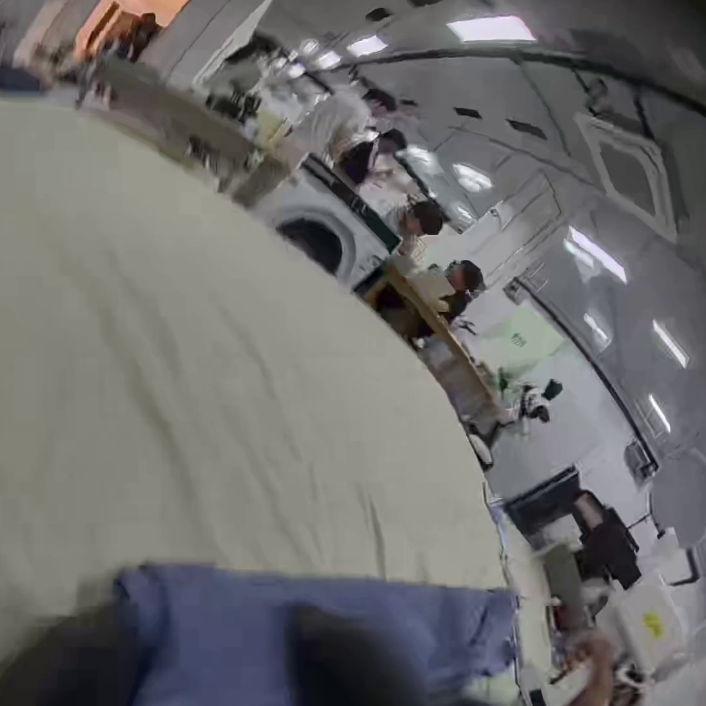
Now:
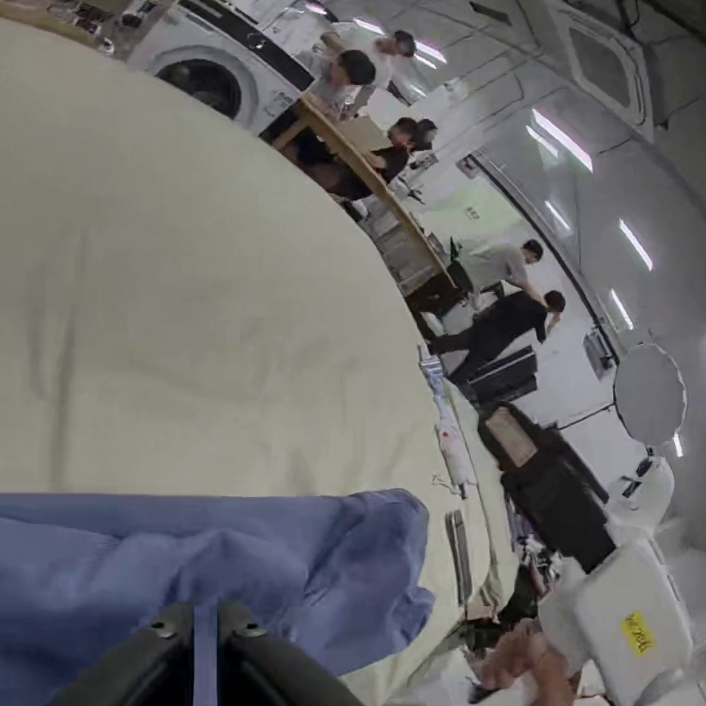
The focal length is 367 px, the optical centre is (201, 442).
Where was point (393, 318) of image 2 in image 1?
[468, 467]
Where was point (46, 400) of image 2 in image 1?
[372, 545]
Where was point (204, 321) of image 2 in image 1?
[402, 495]
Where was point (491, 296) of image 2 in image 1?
[537, 421]
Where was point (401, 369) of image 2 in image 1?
[477, 511]
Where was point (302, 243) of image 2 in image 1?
[417, 417]
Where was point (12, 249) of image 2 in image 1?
[335, 451]
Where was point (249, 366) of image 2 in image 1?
[420, 522]
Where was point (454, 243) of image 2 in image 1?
[503, 372]
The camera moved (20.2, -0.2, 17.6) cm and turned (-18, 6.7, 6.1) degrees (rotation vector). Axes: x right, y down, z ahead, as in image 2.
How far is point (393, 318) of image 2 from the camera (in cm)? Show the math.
Match in image 1: (468, 467)
Lens distortion: too large to triangulate
Depth by eye ≈ 74.8 cm
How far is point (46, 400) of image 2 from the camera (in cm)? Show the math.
Match in image 1: (372, 545)
Lens distortion: too large to triangulate
Depth by eye ≈ 16.8 cm
